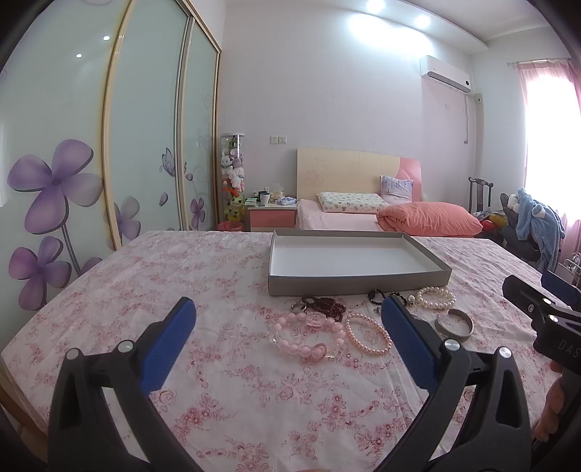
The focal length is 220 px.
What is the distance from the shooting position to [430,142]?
2.212 meters

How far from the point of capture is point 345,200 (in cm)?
202.5

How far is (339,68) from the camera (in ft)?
6.342

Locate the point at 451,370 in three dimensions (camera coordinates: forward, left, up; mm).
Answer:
(48, -53, -43)

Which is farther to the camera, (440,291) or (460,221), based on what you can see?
(460,221)

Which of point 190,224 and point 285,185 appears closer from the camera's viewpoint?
point 190,224

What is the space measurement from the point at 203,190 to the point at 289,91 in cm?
138.5

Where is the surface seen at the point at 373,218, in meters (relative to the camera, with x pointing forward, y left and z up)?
(1.802, -0.714, 0.155)

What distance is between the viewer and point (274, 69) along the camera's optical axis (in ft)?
6.335

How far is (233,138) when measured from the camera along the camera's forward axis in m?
2.047

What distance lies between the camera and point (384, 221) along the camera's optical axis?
1610 millimetres

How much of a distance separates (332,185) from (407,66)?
1920mm

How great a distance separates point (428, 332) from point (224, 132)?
2.514 meters

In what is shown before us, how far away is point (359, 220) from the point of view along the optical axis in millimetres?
1738

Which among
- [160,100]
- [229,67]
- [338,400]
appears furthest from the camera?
[229,67]

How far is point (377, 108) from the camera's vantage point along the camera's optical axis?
6.863 ft

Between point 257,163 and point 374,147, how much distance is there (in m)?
1.315

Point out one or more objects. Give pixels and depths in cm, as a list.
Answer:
- pink beads [307,338]: 24.5 cm
